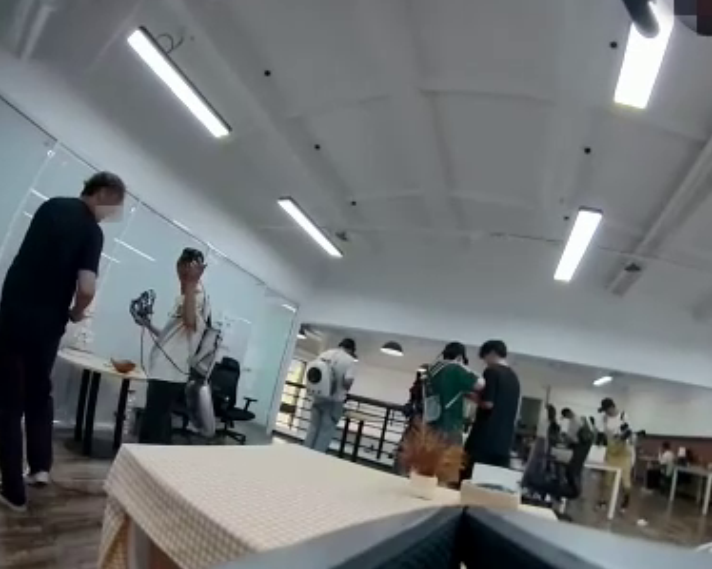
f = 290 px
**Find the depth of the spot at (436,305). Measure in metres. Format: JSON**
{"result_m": 4.53}

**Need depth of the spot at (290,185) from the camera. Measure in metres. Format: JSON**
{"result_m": 4.32}

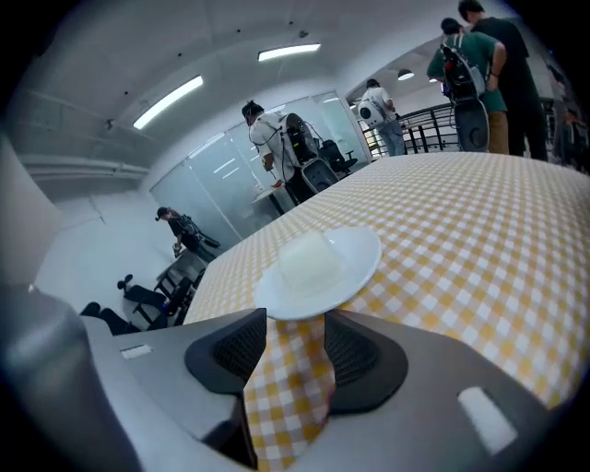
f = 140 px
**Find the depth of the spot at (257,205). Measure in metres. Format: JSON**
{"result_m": 3.03}

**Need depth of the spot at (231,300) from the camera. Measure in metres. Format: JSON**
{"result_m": 0.21}

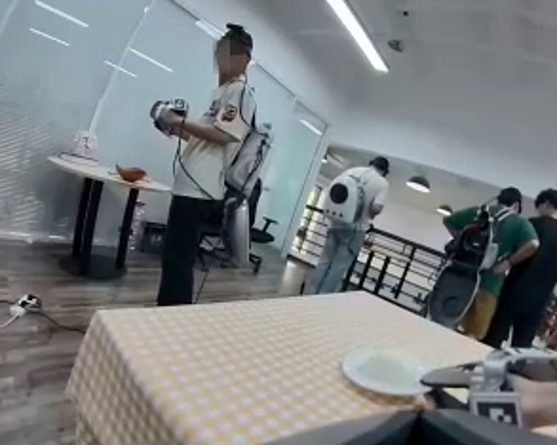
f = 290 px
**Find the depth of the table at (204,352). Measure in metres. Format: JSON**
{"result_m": 0.37}

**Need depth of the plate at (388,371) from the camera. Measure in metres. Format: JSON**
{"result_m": 0.42}

